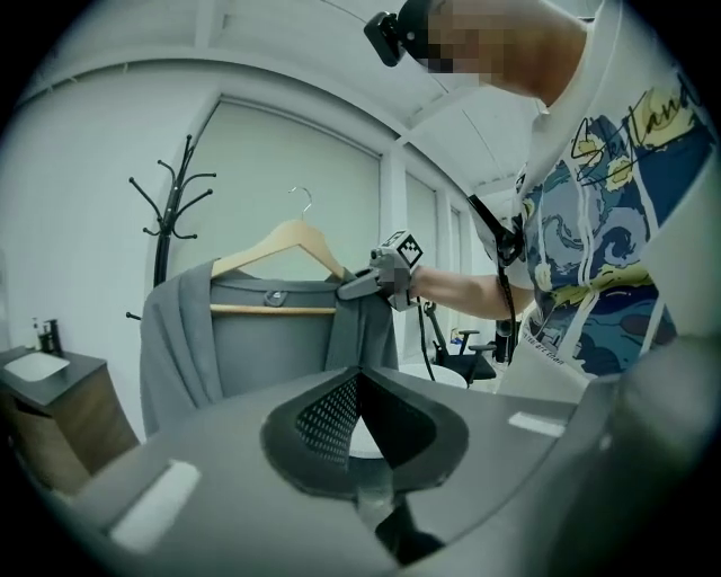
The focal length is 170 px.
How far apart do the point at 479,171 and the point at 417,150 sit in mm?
870

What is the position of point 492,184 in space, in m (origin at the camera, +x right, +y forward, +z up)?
(1.700, 1.684, 1.331)

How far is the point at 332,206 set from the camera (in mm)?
1134

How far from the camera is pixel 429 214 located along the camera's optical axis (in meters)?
1.74

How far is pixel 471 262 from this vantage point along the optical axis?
207.0cm

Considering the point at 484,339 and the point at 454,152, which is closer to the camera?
the point at 454,152

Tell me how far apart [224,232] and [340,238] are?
73.7cm

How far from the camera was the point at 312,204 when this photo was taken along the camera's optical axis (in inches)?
41.51

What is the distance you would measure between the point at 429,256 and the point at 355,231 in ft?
3.00

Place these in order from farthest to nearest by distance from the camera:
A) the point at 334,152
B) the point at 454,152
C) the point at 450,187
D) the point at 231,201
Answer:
the point at 450,187 > the point at 454,152 > the point at 334,152 > the point at 231,201

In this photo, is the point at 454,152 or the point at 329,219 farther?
the point at 454,152

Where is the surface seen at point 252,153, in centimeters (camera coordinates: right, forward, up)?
(-69.4, 81.1, 85.0)

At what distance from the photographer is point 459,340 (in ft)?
5.80

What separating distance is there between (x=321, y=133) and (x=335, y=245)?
3.043ft

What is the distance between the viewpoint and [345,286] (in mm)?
292

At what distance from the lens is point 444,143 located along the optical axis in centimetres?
129.4

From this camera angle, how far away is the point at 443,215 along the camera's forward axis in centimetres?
175.5
